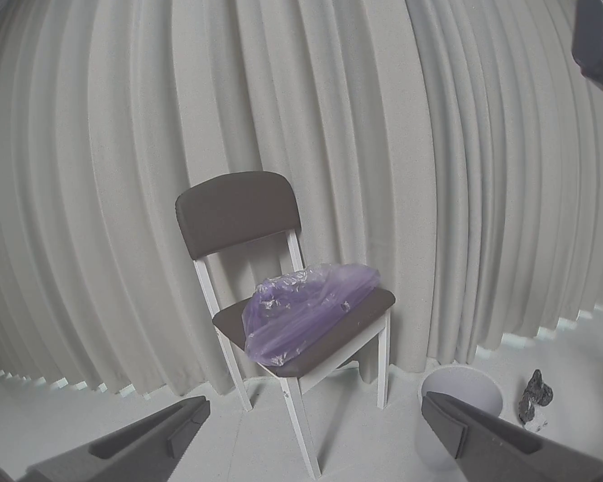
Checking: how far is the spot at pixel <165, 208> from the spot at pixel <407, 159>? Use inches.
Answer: 29.2
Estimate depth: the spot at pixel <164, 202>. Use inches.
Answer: 26.3
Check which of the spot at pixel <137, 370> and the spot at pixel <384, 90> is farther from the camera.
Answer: spot at pixel <137, 370>
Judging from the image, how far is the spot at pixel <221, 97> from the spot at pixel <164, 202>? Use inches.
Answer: 14.7
